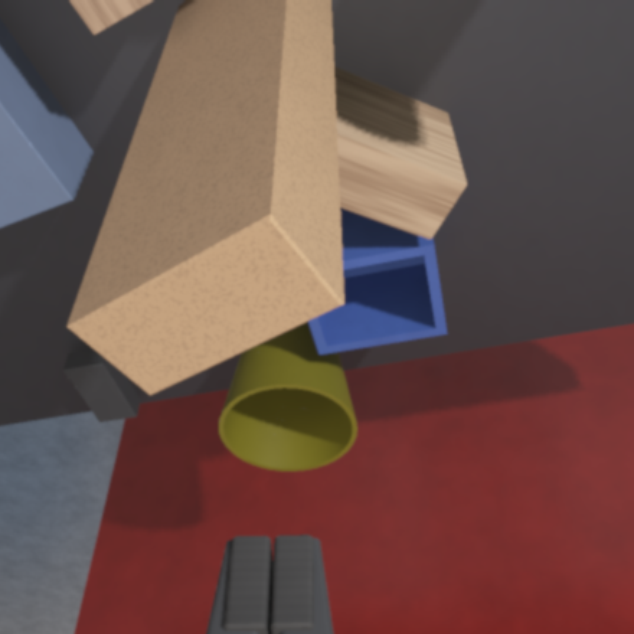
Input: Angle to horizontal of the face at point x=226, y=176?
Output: 90 degrees
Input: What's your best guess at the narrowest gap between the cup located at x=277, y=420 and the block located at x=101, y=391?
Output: 96 mm
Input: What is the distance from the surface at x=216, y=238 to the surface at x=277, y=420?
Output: 341 mm
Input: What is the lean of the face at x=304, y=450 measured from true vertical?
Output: 9 degrees
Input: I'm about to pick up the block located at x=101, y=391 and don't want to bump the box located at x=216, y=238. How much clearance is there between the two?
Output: 231 mm
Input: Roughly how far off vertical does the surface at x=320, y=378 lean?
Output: 9 degrees
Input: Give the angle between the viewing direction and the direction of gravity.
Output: 43 degrees
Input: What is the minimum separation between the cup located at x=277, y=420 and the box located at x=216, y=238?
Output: 160 mm
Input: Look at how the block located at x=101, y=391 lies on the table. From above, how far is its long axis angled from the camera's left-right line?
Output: 77 degrees
